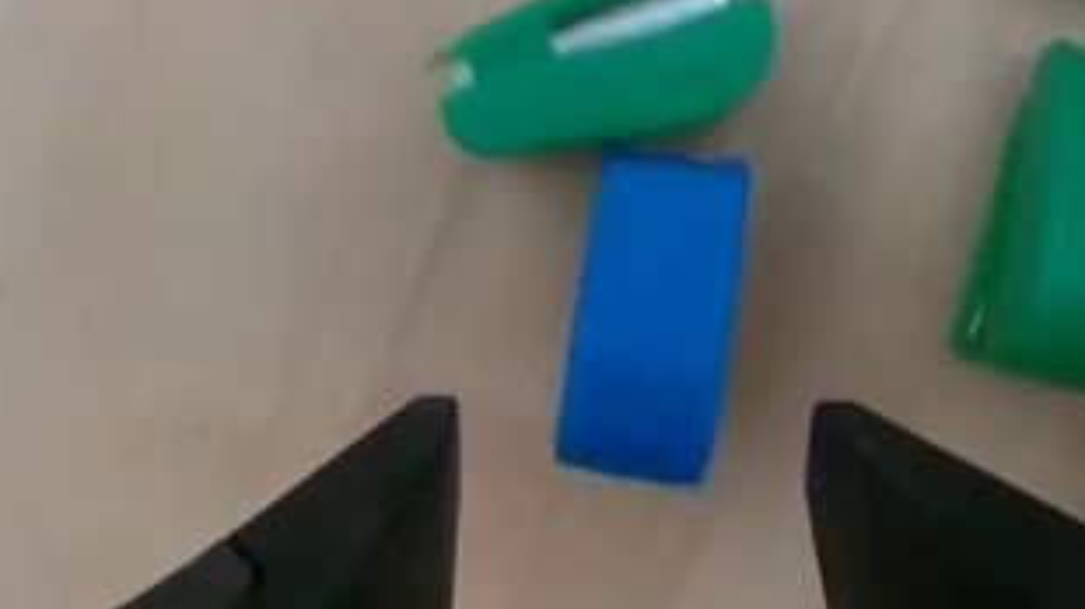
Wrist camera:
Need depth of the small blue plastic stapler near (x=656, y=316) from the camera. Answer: About 0.126 meters.
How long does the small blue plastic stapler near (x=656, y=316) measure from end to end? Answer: About 0.037 meters.
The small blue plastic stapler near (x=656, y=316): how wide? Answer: About 0.018 meters.
